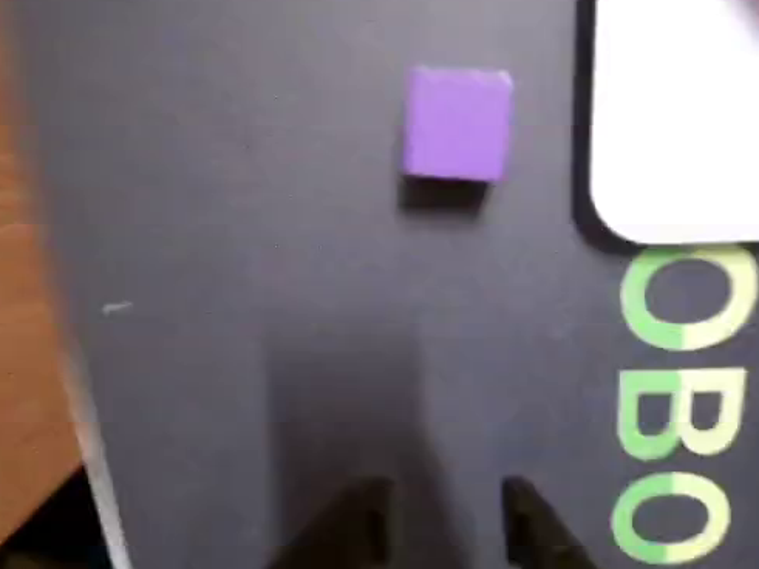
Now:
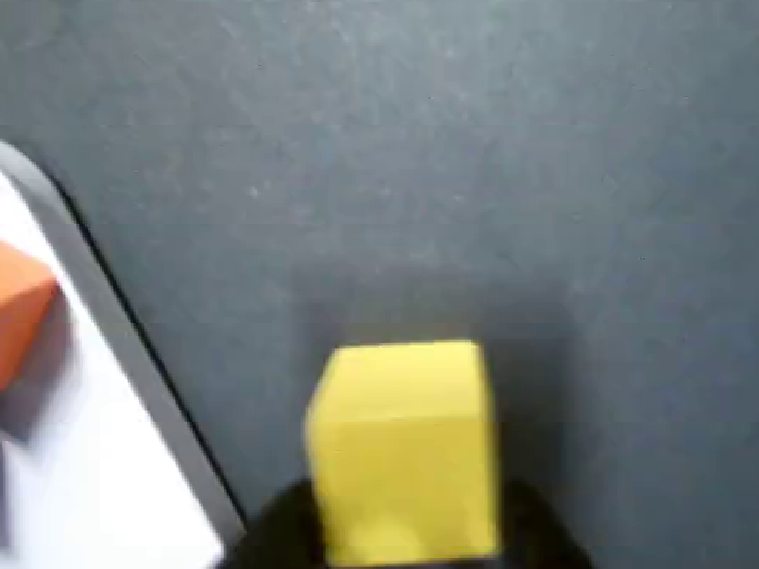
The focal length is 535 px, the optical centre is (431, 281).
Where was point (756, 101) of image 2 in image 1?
out of view
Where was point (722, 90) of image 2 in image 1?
out of view
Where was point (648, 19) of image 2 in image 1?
out of view
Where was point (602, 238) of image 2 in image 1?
out of view
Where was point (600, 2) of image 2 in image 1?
out of view
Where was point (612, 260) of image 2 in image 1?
out of view
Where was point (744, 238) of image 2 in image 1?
out of view
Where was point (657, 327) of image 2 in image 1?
out of view
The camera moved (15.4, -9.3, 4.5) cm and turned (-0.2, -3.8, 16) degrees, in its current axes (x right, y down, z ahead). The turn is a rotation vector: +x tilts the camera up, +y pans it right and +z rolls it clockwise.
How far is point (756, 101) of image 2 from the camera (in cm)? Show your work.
In image 1: out of view, so can't triangulate
Depth ≈ 7.9 cm
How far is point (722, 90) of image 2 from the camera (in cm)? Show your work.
In image 1: out of view, so can't triangulate
Depth ≈ 7.8 cm
